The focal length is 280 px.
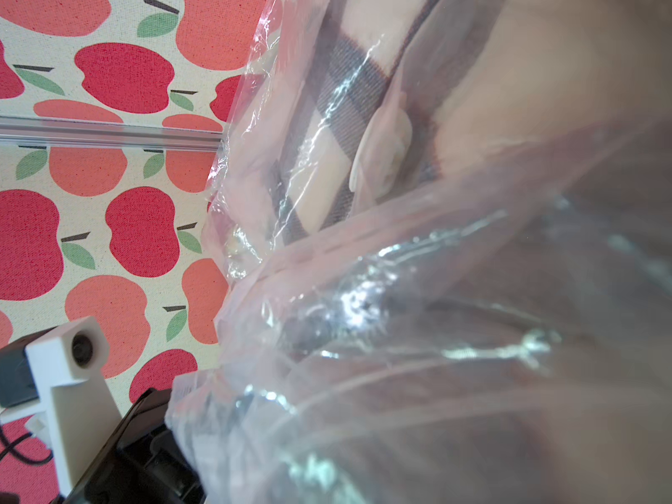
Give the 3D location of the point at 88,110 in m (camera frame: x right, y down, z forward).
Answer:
(-0.461, -0.246, 0.481)

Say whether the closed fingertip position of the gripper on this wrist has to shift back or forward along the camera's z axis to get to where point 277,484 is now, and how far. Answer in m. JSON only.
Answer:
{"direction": "back", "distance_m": 0.037}

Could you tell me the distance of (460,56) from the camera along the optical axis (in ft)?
0.277

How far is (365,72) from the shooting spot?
116 millimetres

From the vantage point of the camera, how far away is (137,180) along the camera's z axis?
0.589 metres

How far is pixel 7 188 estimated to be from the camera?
1.532ft

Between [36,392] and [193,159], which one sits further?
[193,159]

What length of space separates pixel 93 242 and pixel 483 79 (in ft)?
2.310

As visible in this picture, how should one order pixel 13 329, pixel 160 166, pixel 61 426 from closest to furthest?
pixel 61 426 → pixel 13 329 → pixel 160 166

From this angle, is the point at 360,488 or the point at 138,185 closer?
the point at 360,488

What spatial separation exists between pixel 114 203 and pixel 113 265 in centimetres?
12.5

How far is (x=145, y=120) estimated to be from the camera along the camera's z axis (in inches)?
21.56

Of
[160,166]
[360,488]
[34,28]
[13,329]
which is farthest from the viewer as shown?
[160,166]

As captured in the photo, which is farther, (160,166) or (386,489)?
(160,166)

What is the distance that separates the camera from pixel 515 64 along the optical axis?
74 millimetres

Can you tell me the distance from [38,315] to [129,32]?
490 millimetres

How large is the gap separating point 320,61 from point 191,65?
43.1 cm

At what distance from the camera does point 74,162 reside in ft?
1.724

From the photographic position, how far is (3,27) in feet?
1.012

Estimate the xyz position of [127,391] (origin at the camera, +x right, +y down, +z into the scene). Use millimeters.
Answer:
(-430, 267, 549)

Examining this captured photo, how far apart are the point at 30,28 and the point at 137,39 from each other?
0.391ft

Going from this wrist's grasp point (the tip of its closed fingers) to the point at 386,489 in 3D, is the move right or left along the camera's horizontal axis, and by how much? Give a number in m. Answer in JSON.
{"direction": "right", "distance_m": 0.022}

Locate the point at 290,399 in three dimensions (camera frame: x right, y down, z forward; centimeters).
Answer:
(-1.3, 3.9, 8.0)

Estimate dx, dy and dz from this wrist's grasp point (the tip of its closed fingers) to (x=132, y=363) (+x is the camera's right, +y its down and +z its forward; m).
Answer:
(-0.420, 0.168, 0.462)

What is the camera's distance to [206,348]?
0.648m

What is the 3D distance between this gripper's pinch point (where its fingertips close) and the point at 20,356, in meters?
0.158

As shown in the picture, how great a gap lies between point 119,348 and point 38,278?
0.190 metres
